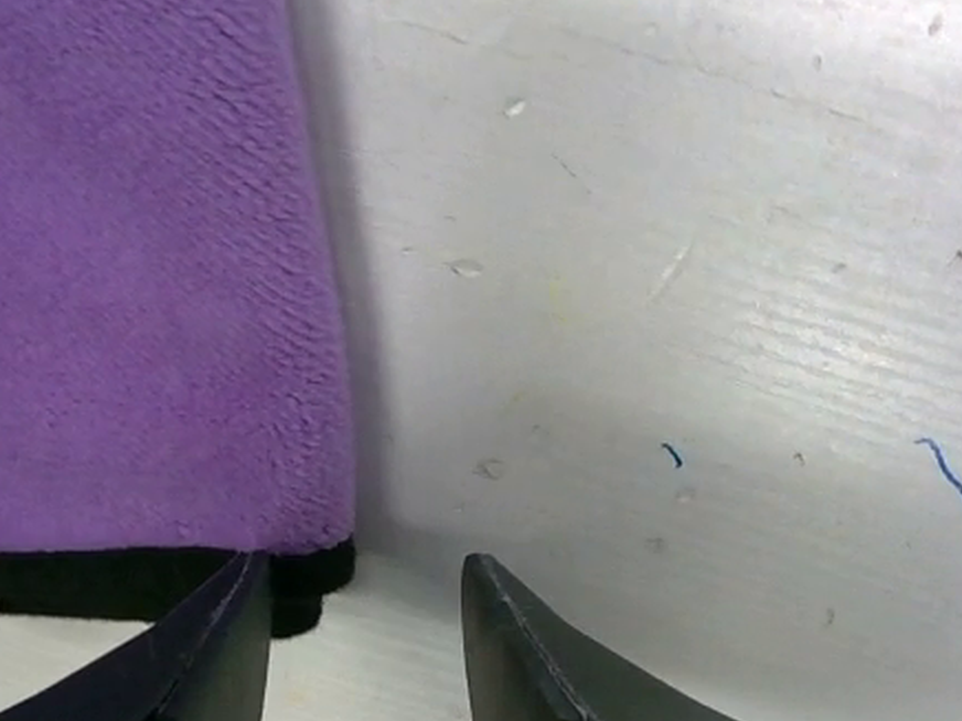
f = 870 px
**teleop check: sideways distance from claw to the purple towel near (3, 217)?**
About 58 mm to the left, I think.

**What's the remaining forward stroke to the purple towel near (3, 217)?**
39 mm forward.

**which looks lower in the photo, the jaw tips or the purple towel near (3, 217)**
The jaw tips are lower in the photo.

